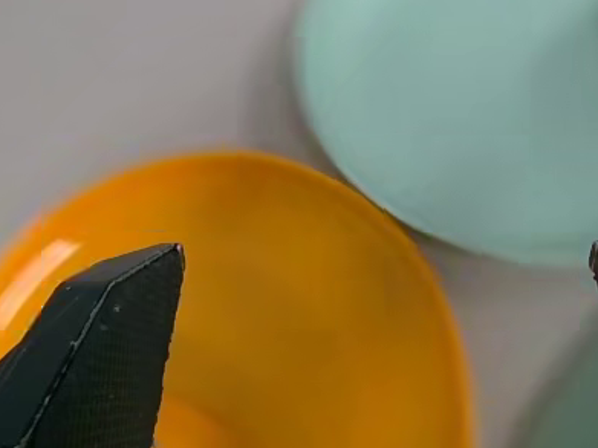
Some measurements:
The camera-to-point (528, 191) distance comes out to 8 inches.
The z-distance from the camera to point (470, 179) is 8 inches.
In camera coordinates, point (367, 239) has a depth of 8 inches.
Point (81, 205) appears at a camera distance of 9 inches.
